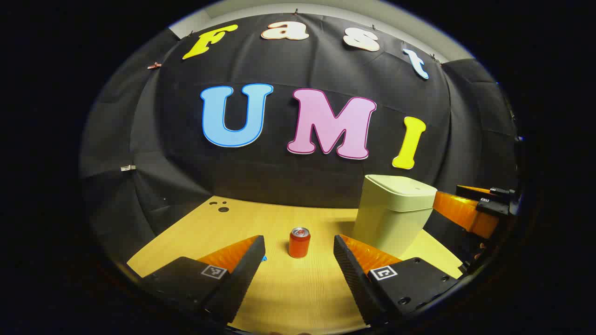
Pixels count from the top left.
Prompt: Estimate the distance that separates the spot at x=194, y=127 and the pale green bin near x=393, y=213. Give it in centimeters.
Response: Approximately 82.7 cm.

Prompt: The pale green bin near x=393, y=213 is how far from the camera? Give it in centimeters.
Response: The depth is 28.2 cm.

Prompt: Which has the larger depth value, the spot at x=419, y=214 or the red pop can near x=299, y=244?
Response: The red pop can near x=299, y=244 lies farther out.

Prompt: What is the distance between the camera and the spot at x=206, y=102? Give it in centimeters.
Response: Estimated at 50.0 cm.

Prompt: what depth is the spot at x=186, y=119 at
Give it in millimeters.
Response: It's roughly 522 mm from the lens.

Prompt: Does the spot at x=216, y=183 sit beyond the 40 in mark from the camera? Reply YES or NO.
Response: NO.

